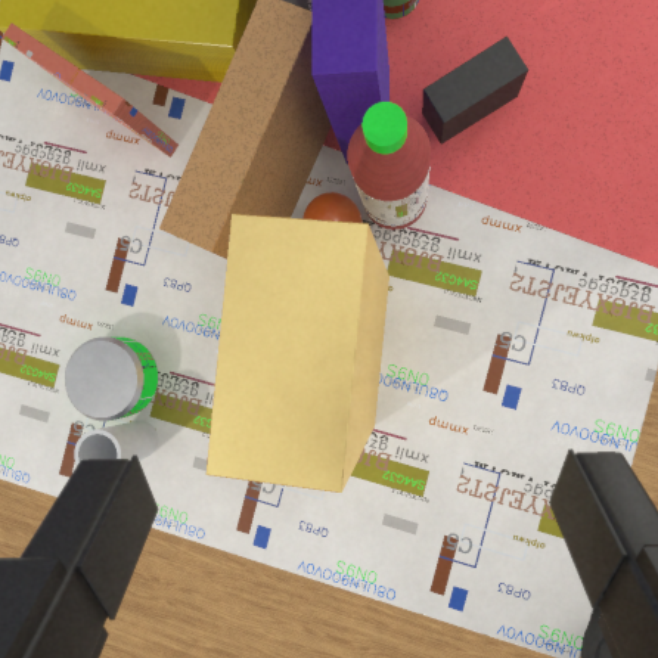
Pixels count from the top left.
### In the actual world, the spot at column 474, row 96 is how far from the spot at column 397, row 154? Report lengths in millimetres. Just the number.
142

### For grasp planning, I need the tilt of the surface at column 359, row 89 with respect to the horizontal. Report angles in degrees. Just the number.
90

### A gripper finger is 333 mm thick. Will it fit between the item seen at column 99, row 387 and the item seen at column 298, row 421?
no

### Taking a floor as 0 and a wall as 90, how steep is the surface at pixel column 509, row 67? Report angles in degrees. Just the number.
0

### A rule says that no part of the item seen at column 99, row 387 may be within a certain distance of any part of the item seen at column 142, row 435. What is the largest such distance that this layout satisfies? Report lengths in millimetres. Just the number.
6

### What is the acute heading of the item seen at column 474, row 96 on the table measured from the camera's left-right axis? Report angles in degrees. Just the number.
30

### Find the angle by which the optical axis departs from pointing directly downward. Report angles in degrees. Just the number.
11

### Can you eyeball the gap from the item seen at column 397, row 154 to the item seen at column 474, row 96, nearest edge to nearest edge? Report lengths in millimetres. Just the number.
37

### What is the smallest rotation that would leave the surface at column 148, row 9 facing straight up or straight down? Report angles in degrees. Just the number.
0

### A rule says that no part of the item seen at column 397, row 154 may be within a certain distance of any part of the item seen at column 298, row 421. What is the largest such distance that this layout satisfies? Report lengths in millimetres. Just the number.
48

